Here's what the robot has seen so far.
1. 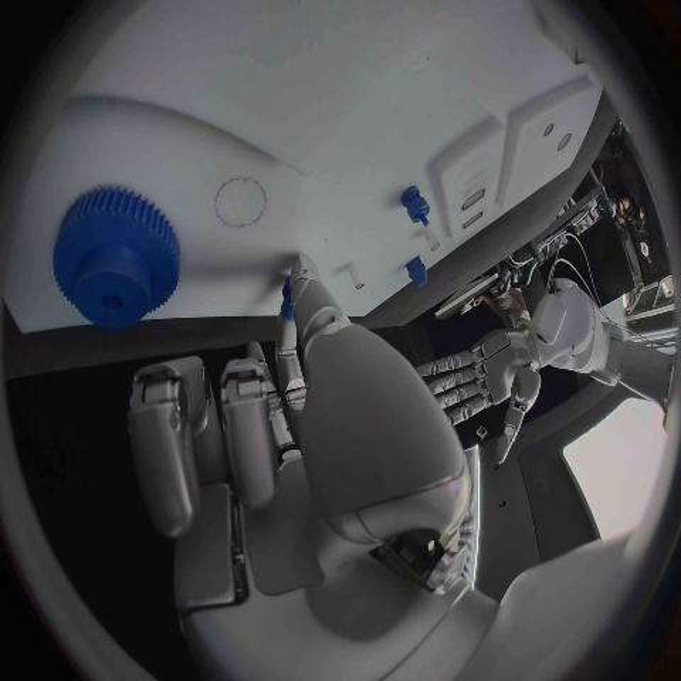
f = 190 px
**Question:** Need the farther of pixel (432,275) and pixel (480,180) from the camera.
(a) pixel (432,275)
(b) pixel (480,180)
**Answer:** (a) pixel (432,275)

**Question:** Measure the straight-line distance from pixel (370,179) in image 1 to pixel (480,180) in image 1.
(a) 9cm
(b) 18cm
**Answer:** (a) 9cm

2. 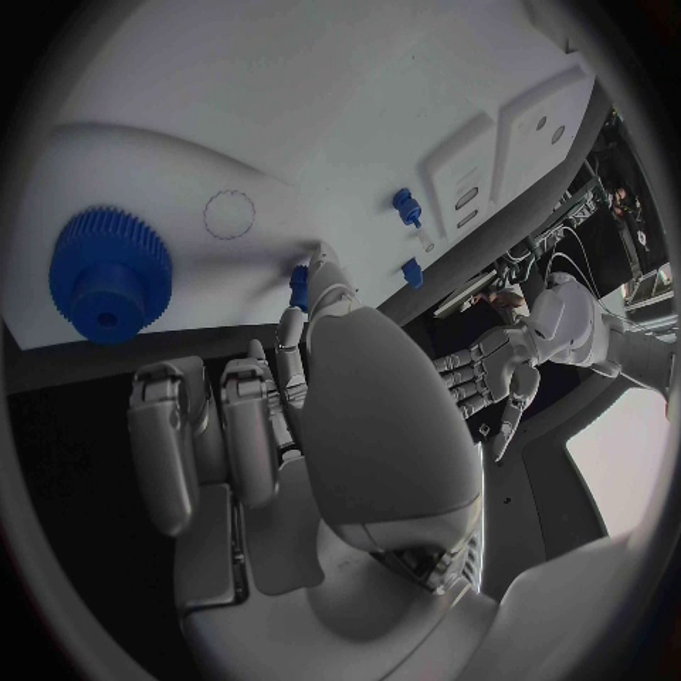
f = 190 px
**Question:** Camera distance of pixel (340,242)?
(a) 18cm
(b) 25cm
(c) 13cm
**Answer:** (c) 13cm

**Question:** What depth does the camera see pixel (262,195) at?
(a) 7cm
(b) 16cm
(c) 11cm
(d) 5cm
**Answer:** (a) 7cm

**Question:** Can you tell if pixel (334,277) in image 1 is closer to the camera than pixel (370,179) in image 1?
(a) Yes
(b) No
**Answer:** (b) No

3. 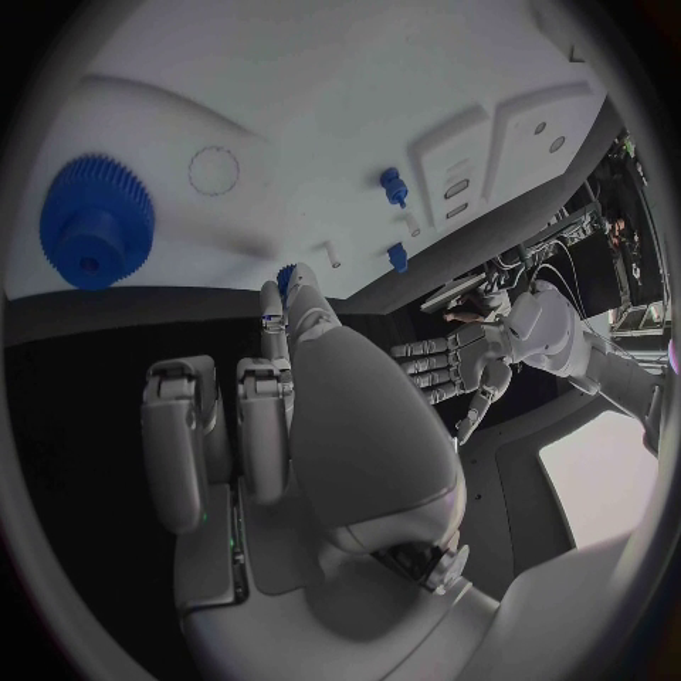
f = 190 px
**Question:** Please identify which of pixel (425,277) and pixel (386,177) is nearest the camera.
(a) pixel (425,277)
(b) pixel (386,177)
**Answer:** (b) pixel (386,177)

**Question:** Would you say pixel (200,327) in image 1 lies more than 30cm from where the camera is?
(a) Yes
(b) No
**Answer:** (b) No

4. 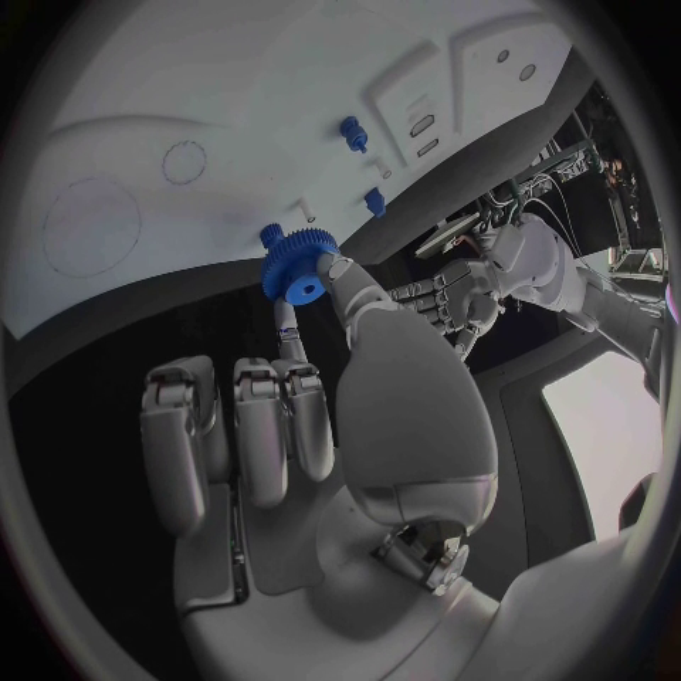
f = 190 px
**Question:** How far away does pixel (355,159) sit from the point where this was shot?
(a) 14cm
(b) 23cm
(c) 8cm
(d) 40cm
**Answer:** (a) 14cm

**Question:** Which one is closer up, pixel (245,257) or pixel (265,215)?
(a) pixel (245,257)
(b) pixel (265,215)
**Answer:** (b) pixel (265,215)

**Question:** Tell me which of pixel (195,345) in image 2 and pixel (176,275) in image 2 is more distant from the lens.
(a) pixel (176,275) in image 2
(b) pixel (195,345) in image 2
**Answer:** (b) pixel (195,345) in image 2

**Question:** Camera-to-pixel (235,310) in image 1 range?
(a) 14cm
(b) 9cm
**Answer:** (a) 14cm

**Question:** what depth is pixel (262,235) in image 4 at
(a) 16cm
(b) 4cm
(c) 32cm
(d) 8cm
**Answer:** (a) 16cm

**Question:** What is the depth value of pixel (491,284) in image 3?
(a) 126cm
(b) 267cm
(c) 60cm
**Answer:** (a) 126cm

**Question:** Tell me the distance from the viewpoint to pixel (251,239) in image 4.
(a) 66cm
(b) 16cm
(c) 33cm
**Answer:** (b) 16cm

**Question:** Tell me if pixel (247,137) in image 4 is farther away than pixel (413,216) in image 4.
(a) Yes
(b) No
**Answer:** (b) No

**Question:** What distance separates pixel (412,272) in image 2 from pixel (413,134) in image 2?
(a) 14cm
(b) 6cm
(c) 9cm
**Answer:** (a) 14cm

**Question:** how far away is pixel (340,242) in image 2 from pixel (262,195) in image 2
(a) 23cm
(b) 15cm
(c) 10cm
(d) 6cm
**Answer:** (d) 6cm

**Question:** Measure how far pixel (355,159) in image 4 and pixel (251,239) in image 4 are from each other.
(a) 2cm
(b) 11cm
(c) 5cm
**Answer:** (b) 11cm

